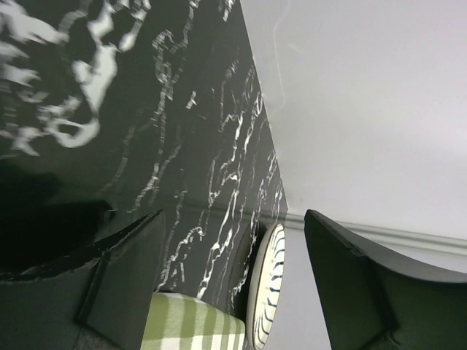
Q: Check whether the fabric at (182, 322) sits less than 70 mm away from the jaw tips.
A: Nope.
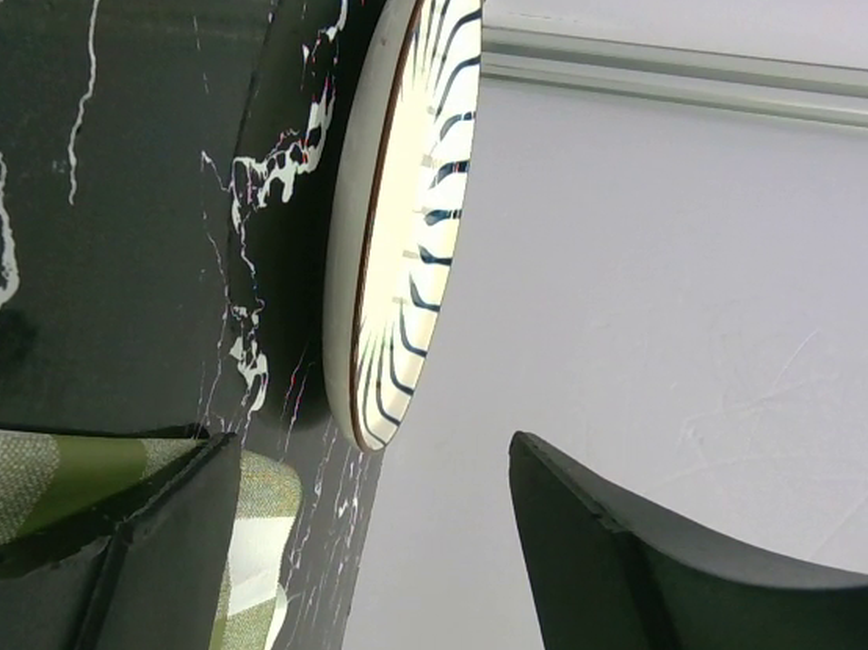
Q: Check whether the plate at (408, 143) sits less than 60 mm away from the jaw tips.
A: Nope.
